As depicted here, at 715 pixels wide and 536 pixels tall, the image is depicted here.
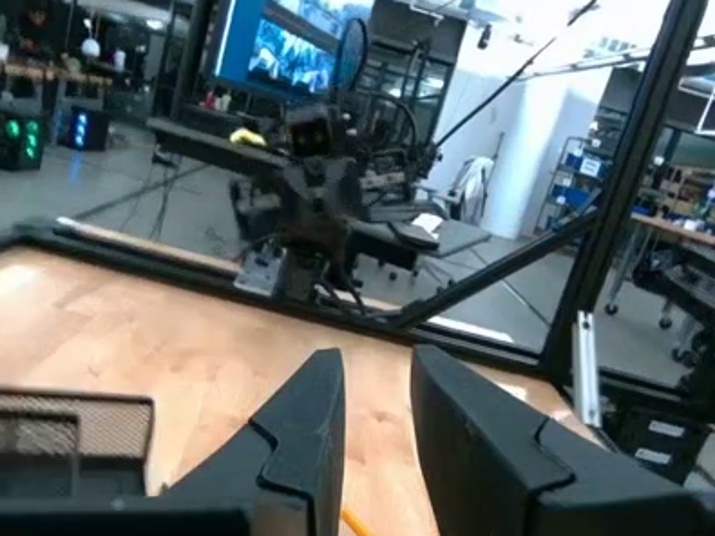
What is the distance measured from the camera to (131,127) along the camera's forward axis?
5345 mm

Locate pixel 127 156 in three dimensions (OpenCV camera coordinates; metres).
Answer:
(-2.237, -1.082, 5.538)

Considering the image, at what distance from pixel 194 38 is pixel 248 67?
0.147 metres

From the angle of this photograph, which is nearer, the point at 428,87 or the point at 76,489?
the point at 76,489

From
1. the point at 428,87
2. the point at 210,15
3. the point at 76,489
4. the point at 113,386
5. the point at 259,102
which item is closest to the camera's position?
the point at 76,489

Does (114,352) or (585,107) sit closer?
(114,352)

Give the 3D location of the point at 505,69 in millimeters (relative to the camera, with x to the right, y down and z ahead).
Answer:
(1249, -1682, 5041)

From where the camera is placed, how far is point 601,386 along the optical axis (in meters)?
0.828

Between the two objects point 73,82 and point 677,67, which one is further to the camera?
point 73,82

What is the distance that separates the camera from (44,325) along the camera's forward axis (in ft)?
1.789

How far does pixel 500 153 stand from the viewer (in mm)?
5252

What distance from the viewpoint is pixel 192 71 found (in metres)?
1.381

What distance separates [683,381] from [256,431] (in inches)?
38.16

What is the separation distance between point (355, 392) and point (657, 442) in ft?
1.587

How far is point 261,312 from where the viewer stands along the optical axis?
2.472 ft

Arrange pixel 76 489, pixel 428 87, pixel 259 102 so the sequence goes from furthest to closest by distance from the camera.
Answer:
pixel 428 87 > pixel 259 102 > pixel 76 489

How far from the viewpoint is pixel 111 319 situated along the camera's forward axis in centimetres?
60.3

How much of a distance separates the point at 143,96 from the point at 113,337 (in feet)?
17.310

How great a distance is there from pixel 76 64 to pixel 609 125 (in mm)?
4652

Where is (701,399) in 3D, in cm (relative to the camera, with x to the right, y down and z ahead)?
(47.7, 18.3, 84.6)

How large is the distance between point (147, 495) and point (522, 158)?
5.228m

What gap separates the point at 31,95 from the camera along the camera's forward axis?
4.781m

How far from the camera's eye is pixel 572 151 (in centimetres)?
515.6
